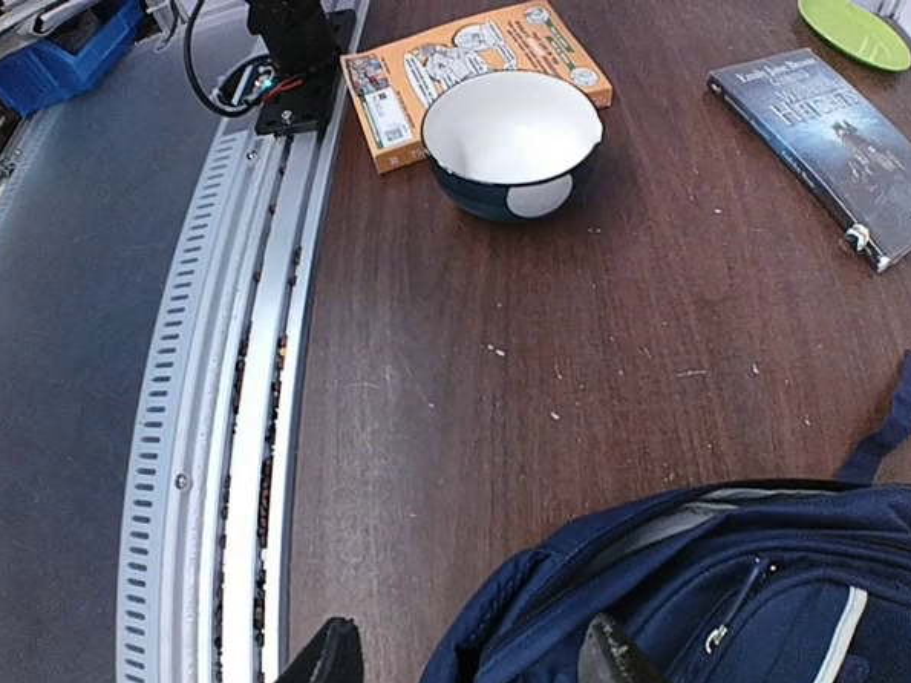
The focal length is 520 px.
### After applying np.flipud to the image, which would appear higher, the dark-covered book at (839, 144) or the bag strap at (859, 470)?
the bag strap

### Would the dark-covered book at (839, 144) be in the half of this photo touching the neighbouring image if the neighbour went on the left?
no

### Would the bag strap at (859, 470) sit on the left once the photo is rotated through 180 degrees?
yes

